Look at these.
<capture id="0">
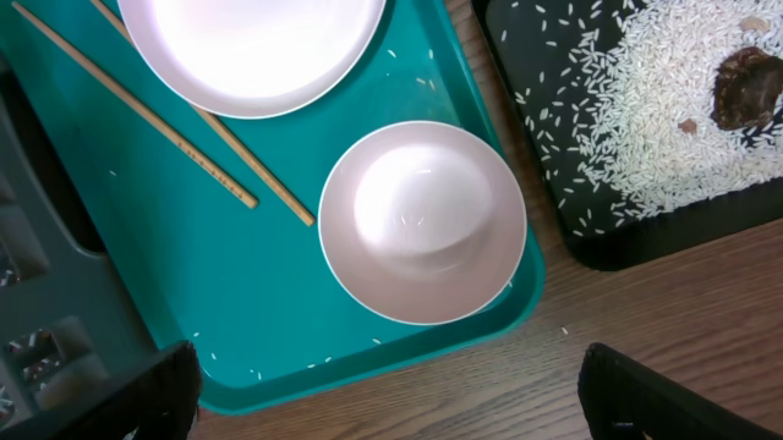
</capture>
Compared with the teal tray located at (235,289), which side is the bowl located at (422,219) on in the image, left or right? Right
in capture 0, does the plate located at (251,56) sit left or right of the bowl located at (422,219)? Left
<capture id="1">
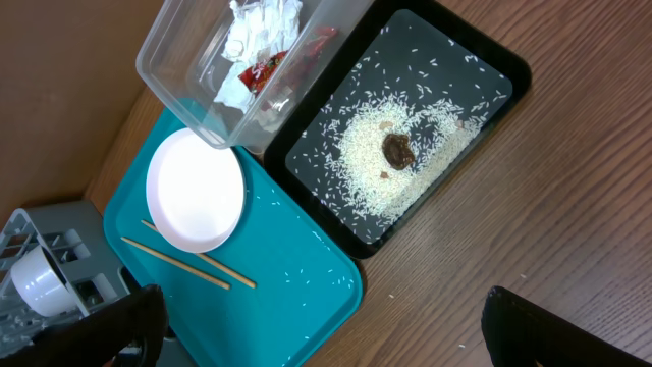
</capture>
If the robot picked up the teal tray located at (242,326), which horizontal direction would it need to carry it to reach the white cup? Left
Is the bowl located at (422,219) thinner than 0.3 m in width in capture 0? Yep
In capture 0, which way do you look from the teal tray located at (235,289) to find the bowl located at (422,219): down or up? Up
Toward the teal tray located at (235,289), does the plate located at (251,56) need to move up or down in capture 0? Down
